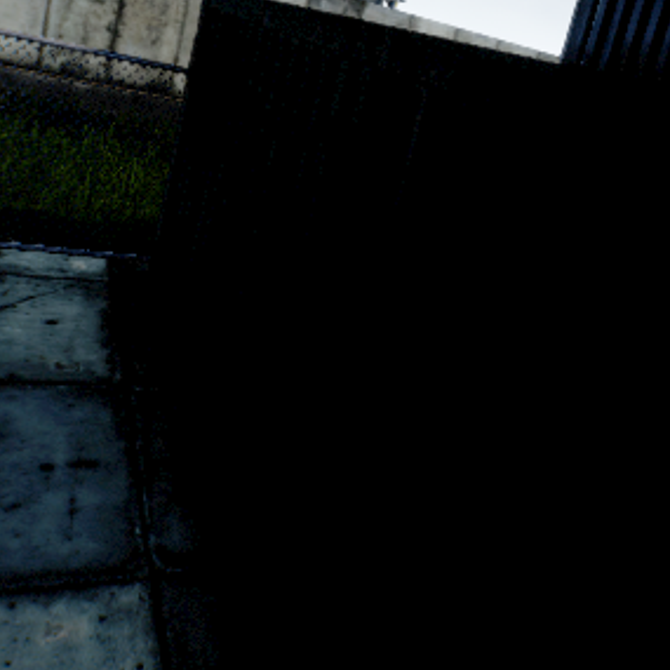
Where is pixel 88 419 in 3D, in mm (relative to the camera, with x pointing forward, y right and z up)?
(5506, -1635, -493)

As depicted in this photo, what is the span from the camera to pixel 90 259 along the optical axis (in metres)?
8.11

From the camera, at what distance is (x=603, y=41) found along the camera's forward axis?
7.74 m

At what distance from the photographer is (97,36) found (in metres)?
14.5

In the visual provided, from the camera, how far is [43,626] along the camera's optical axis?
3.95m

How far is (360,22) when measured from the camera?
3273mm

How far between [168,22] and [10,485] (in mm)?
12340

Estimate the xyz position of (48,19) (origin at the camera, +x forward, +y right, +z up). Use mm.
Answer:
(14079, -5457, 6078)

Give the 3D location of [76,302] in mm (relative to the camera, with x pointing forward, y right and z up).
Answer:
(7127, -2293, 380)

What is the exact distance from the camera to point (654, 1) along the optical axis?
23.0 ft

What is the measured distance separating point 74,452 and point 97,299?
7.98ft

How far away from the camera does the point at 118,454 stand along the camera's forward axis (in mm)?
5226

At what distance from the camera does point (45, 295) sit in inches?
280

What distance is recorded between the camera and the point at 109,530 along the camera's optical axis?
4597 mm
